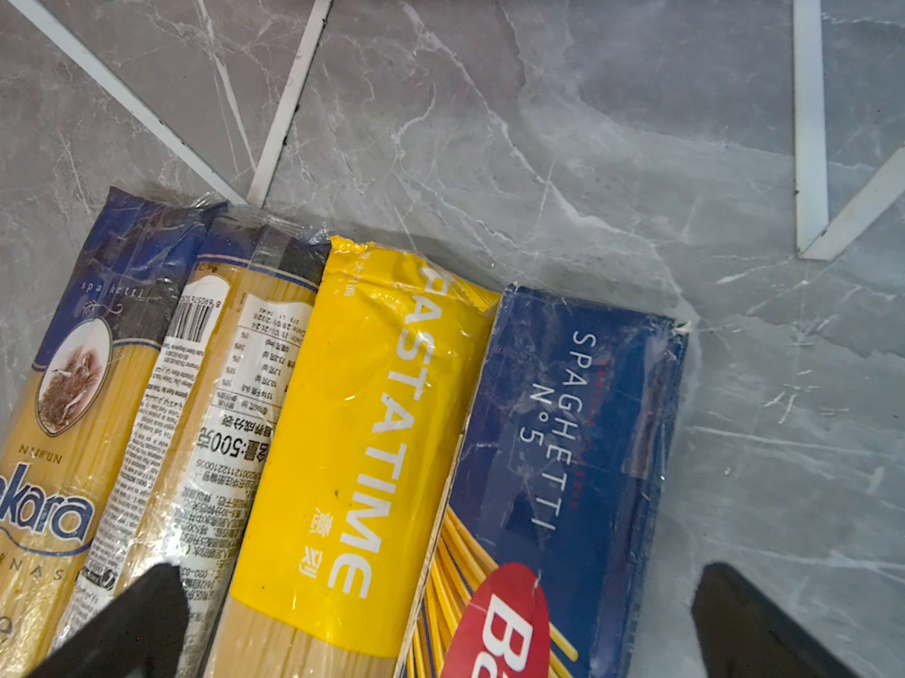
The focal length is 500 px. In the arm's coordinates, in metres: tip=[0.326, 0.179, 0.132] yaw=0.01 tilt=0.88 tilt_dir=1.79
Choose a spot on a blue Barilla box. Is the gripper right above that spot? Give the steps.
Blue Barilla box: pixel (569, 449)
Going straight down, the gripper lands at: (500, 558)
Gap right in the image ≈ 0.025 m
Gap up in the image ≈ 0.032 m
Image right, in the arm's axes = (cos(yaw), sin(yaw)) = (cos(0.01), sin(0.01)) = (1.000, 0.010)
Image up, in the arm's axes = (-sin(yaw), cos(yaw)) = (-0.010, 1.000)
Move = gap right × image right + gap up × image up = 0.025 × (1.000, 0.010) + 0.032 × (-0.010, 1.000) = (0.025, 0.032) m
Goal = tip + move = (0.326, 0.179) + (0.025, 0.032) = (0.351, 0.211) m
Length of the move = √(0.025² + 0.032²) = 0.041 m
Lined up (within 0.02 m)? 0.041 ≥ 0.02, so no
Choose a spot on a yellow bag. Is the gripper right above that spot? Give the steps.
Yellow bag: pixel (360, 427)
Going straight down, the gripper lands at: (500, 558)
Gap right in the image ≈ -0.056 m
Gap up in the image ≈ 0.044 m
Image right, in the arm's axes = (cos(yaw), sin(yaw)) = (cos(0.01), sin(0.01)) = (1.000, 0.010)
Image up, in the arm's axes = (-sin(yaw), cos(yaw)) = (-0.010, 1.000)
Move = gap right × image right + gap up × image up = -0.056 × (1.000, 0.010) + 0.044 × (-0.010, 1.000) = (-0.056, 0.043) m
Goal = tip + move = (0.326, 0.179) + (-0.056, 0.043) = (0.270, 0.222) m
Length of the move = √((-0.056)² + 0.043²) = 0.071 m
Lined up (within 0.02 m)? 0.071 ≥ 0.02, so no
